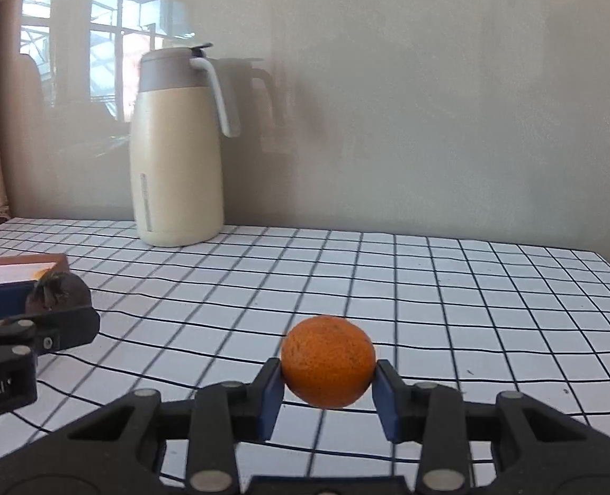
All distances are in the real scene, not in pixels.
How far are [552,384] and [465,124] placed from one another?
0.405 metres

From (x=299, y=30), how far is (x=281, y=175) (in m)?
0.232

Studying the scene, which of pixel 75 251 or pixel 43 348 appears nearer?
pixel 43 348

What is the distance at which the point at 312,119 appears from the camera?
57.6 cm

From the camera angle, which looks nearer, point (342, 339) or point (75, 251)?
point (342, 339)

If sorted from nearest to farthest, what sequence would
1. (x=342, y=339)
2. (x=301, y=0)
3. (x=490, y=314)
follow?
(x=342, y=339) → (x=490, y=314) → (x=301, y=0)

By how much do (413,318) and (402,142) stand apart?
11.96 inches

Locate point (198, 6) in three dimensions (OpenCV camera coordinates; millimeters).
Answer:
(-179, -397, 546)

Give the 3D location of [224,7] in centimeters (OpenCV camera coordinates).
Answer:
(-13.3, -38.6, 54.0)

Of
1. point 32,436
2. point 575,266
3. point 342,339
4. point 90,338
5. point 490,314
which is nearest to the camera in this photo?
point 342,339

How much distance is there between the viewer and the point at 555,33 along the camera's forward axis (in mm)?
444

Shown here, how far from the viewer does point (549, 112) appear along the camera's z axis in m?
0.491

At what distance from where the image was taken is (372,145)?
0.570 meters

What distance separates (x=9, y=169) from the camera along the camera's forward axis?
738 mm

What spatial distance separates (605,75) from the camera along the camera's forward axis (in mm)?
443

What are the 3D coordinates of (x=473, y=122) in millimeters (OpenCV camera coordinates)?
(244, -187, 525)

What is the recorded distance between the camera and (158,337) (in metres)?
0.331

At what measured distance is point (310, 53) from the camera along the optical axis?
54.2 centimetres

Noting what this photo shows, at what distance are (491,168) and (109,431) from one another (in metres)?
0.591

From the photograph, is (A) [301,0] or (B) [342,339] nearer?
(B) [342,339]

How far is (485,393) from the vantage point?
25.3 cm

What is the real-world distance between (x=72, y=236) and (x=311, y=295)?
448 millimetres

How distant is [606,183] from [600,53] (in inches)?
8.53
